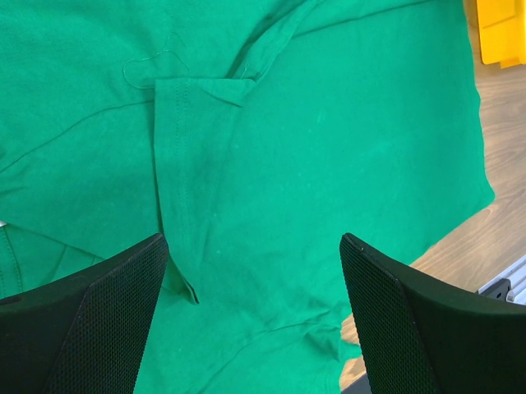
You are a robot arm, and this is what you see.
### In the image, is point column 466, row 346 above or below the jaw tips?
below

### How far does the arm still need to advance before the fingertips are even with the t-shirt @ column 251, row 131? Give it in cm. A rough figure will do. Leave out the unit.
14

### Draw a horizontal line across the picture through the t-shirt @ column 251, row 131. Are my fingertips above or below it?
below

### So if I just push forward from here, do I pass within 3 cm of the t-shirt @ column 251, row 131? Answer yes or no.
no

